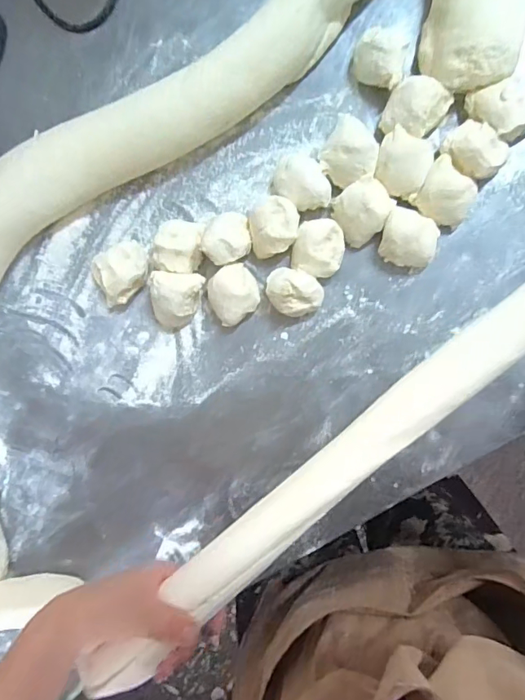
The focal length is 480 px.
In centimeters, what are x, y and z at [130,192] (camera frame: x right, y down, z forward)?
(-13.9, -16.5, 50.3)

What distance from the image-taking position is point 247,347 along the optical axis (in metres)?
0.497

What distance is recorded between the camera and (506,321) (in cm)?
38.3

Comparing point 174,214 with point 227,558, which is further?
point 174,214

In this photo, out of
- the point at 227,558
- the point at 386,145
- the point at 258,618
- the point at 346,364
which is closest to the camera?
the point at 227,558

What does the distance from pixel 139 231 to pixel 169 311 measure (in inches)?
4.03

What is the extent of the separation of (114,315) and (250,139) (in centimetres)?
23.1

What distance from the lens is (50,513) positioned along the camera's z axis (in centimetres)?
54.0

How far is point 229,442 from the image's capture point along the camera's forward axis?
0.505 metres

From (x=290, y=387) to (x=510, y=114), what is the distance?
1.043 ft

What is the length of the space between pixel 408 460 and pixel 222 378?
0.207 m

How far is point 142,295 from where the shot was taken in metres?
0.507

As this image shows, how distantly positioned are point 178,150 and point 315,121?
0.139 metres

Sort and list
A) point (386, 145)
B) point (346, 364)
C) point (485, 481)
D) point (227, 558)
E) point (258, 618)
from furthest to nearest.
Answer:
1. point (485, 481)
2. point (258, 618)
3. point (346, 364)
4. point (386, 145)
5. point (227, 558)

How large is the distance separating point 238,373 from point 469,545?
1.274 feet

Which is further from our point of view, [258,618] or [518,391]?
[258,618]

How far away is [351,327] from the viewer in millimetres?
484

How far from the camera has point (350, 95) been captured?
46.8 cm

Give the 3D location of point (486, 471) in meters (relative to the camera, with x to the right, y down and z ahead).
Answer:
(0.593, 0.323, 1.267)

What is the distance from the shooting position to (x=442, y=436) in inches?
18.86

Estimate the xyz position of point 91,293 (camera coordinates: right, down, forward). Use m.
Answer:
(-0.185, -0.061, 0.517)

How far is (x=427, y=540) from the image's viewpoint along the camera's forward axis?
0.630 m
